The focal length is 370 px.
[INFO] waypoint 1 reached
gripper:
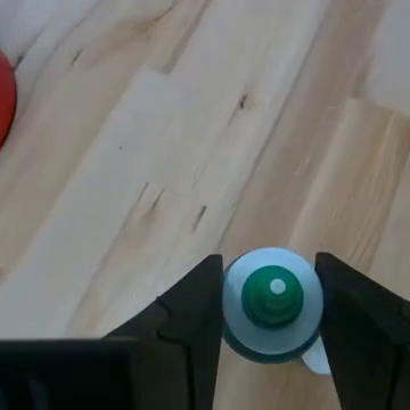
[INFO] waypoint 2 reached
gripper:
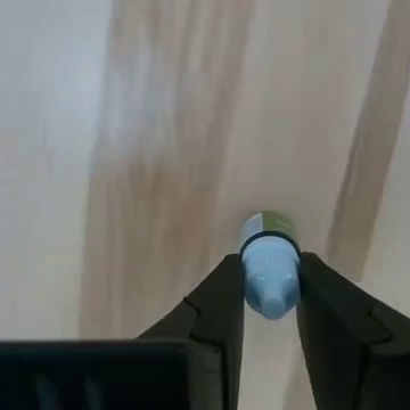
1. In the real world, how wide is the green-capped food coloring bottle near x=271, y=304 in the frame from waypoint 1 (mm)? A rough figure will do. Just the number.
25
